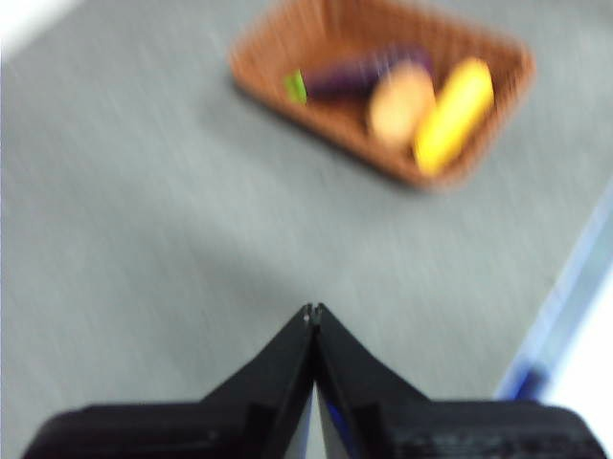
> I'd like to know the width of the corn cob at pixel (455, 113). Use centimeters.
4.9 cm
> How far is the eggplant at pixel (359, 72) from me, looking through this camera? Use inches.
19.5 in
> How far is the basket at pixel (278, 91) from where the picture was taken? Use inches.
18.8 in
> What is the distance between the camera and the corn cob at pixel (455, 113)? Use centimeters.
43.9 cm
